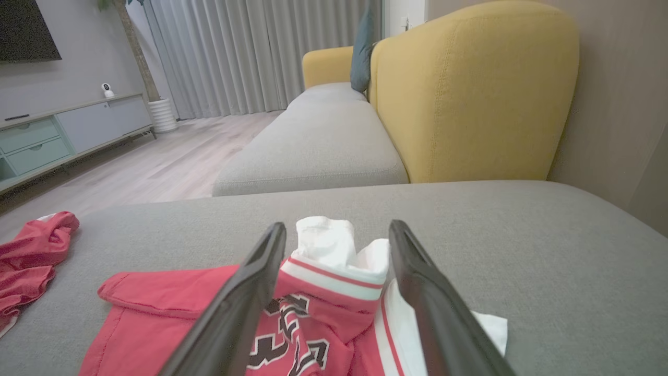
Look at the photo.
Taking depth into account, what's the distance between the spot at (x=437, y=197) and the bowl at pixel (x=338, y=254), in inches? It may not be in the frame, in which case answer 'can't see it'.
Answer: can't see it
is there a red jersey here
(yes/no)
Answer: yes
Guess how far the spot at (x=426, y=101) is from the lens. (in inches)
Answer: 22.4 inches
